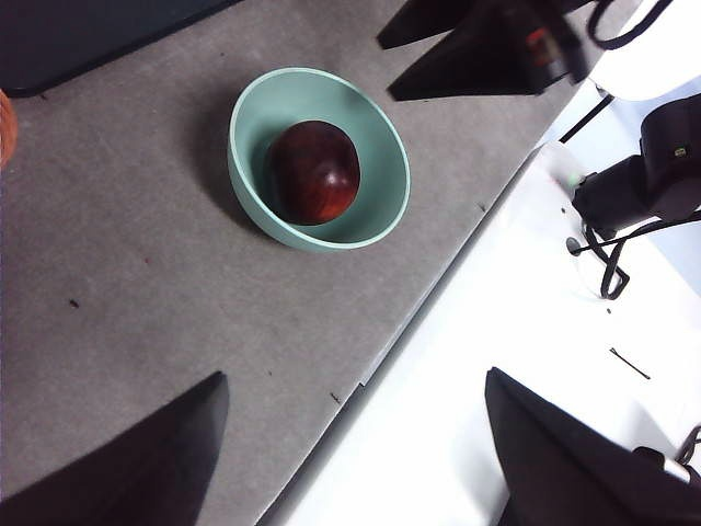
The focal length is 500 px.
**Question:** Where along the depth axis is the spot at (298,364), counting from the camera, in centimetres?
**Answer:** 31.3cm

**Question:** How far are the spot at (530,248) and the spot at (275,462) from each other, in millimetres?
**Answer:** 294mm

